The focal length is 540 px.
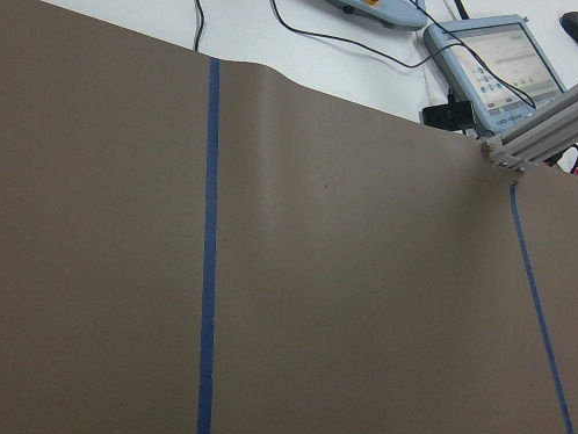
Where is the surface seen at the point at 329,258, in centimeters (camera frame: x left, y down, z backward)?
(-3.6, 3.7, -49.5)

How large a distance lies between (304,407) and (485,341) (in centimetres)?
22.7

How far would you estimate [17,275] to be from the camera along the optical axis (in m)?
0.358

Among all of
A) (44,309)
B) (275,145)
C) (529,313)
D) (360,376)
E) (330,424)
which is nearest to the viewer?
(44,309)

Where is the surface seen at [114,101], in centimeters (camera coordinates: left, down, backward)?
(14.6, -9.7, -44.6)

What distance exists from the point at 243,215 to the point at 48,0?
0.341 meters

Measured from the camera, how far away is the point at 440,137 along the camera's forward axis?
64.9 centimetres

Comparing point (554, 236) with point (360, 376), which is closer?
point (360, 376)

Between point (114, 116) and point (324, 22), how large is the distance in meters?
0.458

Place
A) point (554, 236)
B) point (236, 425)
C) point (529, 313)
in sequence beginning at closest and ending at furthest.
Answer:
1. point (236, 425)
2. point (529, 313)
3. point (554, 236)

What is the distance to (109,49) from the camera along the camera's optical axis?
0.463 metres

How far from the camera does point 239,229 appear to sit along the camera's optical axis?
45.9cm

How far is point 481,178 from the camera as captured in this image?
2.164 feet

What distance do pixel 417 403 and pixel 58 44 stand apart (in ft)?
1.423

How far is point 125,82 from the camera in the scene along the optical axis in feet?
1.504

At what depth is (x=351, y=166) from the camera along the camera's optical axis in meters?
0.555

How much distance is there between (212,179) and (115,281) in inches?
4.92

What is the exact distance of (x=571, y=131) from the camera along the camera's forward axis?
2.014 feet

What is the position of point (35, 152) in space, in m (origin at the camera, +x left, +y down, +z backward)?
(0.189, -0.048, -0.396)

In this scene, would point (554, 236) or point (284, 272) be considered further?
point (554, 236)

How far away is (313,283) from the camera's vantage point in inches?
18.72

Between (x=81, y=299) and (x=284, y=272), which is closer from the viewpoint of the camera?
(x=81, y=299)

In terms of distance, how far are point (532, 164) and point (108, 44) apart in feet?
1.696
